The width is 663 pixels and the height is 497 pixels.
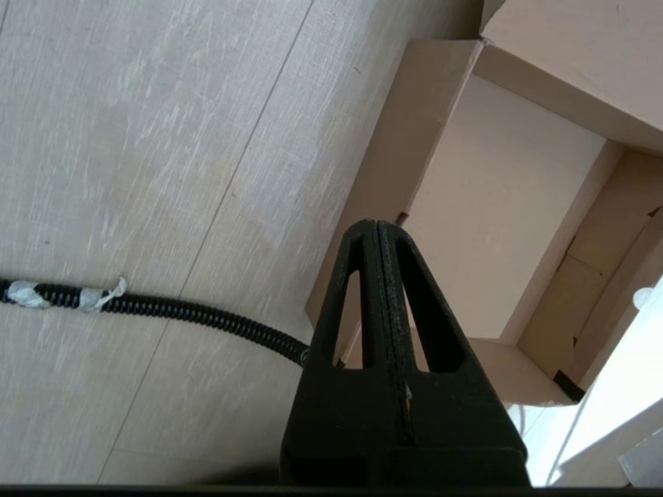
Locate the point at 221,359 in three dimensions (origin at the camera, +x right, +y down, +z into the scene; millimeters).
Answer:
(-123, 124, 495)

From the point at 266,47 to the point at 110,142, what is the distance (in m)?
0.16

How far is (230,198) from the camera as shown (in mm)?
440

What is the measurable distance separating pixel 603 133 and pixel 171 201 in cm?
48.1

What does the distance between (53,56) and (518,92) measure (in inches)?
16.91

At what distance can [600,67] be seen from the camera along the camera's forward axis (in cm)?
36.1

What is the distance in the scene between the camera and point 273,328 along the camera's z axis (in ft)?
1.65

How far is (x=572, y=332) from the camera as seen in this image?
54.3 cm

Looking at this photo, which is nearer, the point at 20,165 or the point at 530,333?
the point at 20,165

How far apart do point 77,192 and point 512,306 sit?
1.713ft

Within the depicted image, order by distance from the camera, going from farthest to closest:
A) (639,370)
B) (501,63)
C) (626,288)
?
(639,370) > (626,288) > (501,63)

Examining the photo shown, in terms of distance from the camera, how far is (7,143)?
1.212 ft

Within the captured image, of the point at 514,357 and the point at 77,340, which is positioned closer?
the point at 77,340

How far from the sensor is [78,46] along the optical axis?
0.36 m

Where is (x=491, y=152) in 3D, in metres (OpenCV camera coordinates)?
(0.179, -0.107, 0.500)

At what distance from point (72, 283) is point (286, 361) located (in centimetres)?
23.8

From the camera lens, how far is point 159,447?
0.51 m

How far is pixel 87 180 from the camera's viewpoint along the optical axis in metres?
0.40

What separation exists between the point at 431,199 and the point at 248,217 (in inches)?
7.93

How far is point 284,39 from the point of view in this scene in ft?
1.34

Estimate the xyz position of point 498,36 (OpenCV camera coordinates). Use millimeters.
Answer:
(120, -152, 321)

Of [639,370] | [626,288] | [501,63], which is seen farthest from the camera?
[639,370]

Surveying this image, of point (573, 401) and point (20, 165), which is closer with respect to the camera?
point (20, 165)
